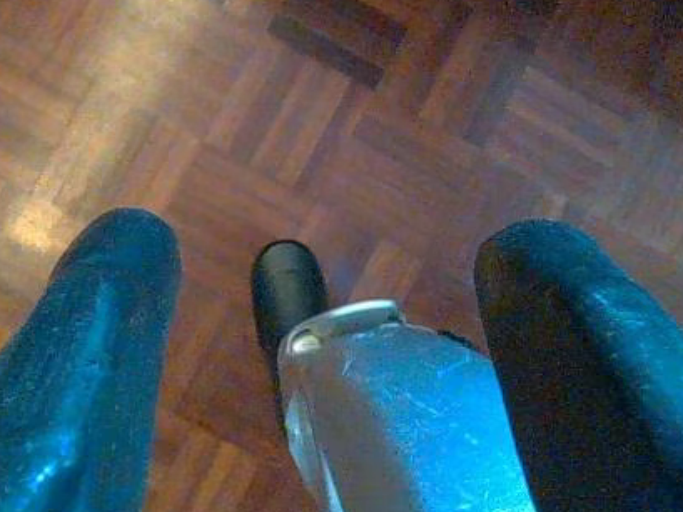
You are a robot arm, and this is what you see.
Query: For this image, determine the depth of the parquet floor at column 127, row 34.
Result: 24.8 in.
Query: For this image, determine the depth of point column 406, row 159.
Result: 26.7 in.
Query: For this image, determine the depth of point column 386, row 84.
Result: 26.5 in.
Query: For this image, determine the depth of point column 157, row 249.
Result: 3.5 in.
